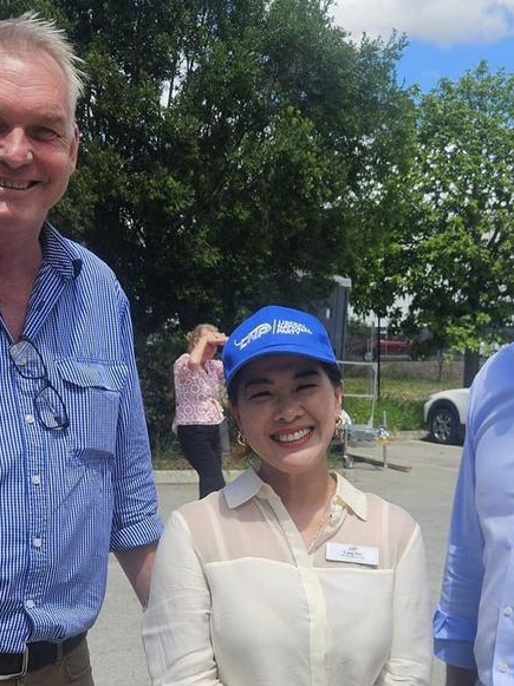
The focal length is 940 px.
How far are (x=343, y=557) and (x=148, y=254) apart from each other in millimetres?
12356

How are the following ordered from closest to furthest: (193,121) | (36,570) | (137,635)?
(36,570)
(137,635)
(193,121)

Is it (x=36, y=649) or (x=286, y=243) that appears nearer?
(x=36, y=649)

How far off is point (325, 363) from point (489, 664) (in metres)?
0.77

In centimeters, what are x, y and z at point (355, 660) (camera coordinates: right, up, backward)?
(21, -67, -195)

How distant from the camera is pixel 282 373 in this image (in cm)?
213

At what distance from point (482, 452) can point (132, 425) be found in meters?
0.92

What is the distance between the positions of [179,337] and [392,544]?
1202 centimetres

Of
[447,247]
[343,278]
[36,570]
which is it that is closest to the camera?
[36,570]

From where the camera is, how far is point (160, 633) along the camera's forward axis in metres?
1.99

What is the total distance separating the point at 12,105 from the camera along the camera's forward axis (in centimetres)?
218

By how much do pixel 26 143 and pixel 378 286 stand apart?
26197 millimetres

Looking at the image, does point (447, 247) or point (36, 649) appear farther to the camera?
point (447, 247)

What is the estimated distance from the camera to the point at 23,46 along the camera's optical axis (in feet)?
7.31

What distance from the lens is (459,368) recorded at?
2981cm

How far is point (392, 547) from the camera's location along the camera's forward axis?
2082 mm

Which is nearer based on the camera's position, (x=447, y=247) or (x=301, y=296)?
(x=301, y=296)

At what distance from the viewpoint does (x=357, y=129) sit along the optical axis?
14.3 m

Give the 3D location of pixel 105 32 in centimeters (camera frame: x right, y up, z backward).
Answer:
(-214, 440, -1365)

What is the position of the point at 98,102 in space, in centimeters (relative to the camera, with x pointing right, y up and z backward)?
(-218, 331, -1321)

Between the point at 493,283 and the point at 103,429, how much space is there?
2604cm

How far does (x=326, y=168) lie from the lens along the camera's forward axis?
1361 cm

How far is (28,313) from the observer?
2.27 meters
